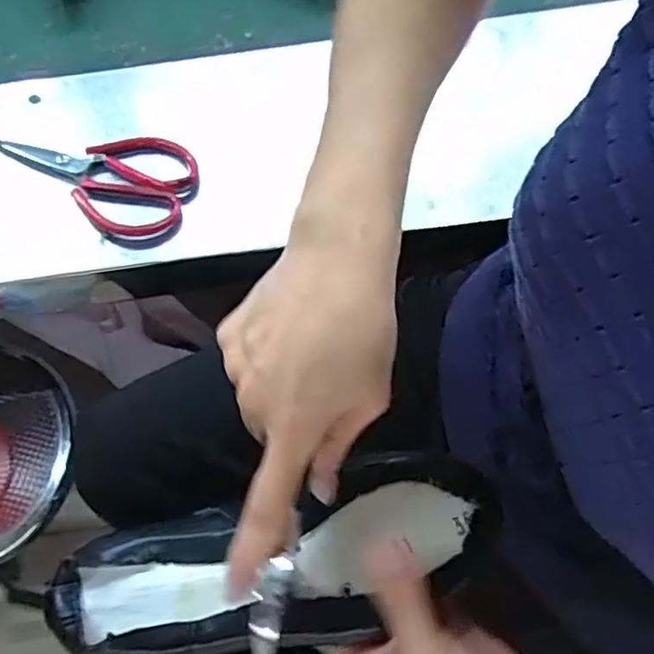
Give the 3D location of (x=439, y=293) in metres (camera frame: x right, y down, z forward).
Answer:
(0.092, -0.029, 0.573)

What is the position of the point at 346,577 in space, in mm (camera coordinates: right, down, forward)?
(7, 124, 329)

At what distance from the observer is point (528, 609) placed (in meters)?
0.42

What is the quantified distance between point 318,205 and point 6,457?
60.3 centimetres

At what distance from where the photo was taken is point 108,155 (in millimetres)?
570

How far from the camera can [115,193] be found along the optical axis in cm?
56.0

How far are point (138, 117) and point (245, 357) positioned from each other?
1.367ft

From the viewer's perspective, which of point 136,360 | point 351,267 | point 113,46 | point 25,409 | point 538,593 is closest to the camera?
point 351,267

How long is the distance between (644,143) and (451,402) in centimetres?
30.8

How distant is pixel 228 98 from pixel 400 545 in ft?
1.55

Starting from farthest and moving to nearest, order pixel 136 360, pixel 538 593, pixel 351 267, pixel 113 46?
pixel 136 360
pixel 113 46
pixel 538 593
pixel 351 267

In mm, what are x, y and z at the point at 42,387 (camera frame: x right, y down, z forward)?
(-360, 76, 780)

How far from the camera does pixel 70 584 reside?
31.6cm

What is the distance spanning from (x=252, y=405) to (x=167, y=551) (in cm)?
10.6

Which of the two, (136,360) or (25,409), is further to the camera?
(136,360)

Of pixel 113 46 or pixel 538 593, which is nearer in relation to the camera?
pixel 538 593

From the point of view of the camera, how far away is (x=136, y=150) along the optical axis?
0.58 metres

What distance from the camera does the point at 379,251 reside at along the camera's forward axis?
28.7cm

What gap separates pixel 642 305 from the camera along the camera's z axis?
21.5cm

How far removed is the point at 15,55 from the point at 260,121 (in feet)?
0.93

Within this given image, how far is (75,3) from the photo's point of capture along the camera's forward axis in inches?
26.96

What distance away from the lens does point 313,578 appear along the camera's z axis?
326 millimetres
